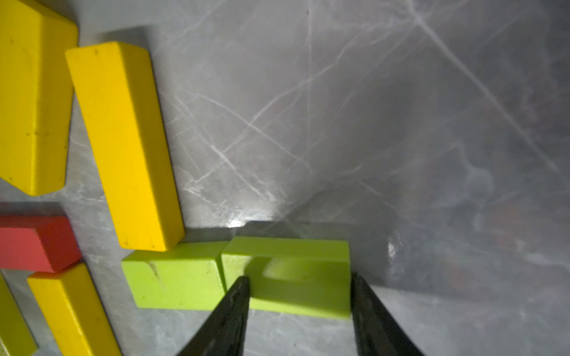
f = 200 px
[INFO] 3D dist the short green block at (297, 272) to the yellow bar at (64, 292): 0.154 m
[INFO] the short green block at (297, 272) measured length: 0.059 m
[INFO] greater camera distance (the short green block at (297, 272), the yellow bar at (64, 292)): The yellow bar
